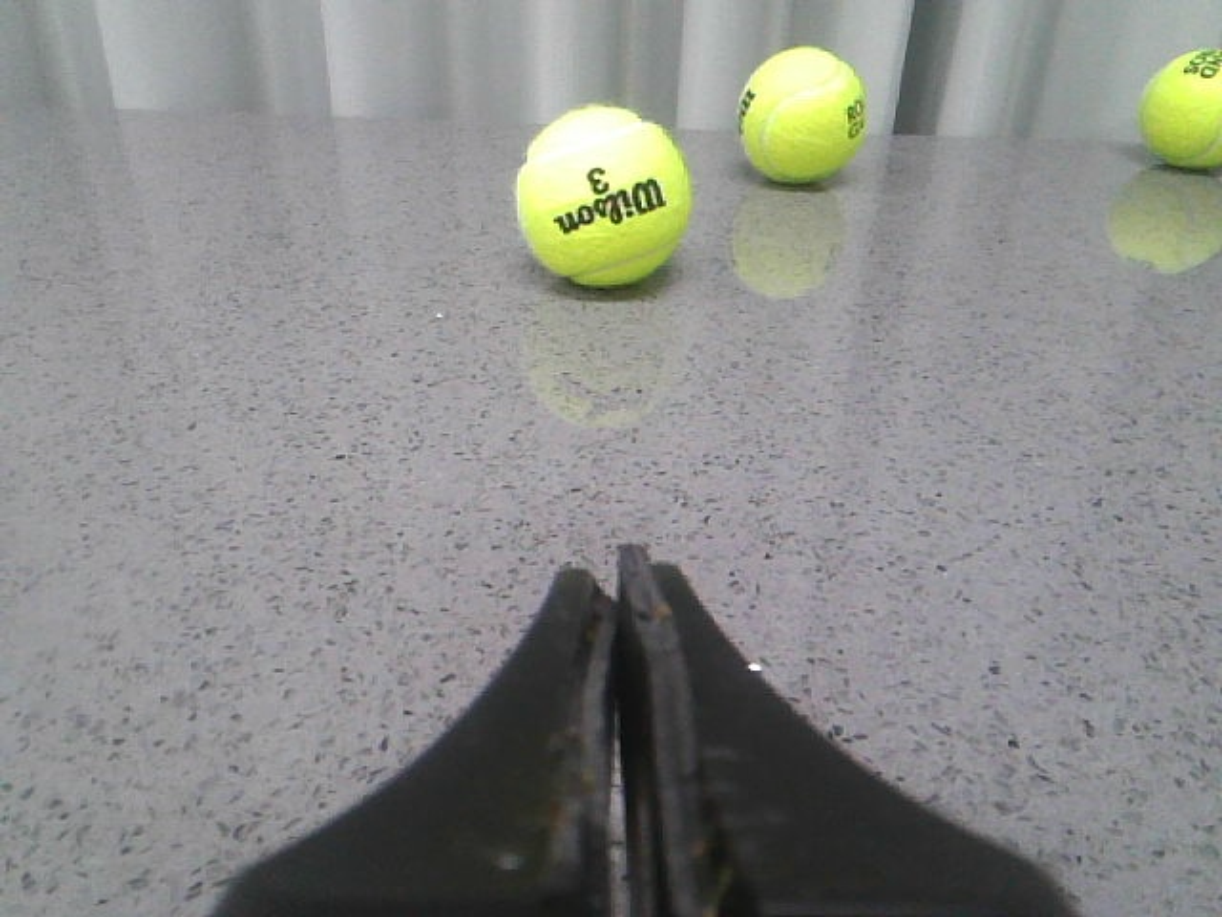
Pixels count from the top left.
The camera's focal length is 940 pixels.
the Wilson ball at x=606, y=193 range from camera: 33 centimetres.
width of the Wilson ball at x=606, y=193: 6 centimetres.
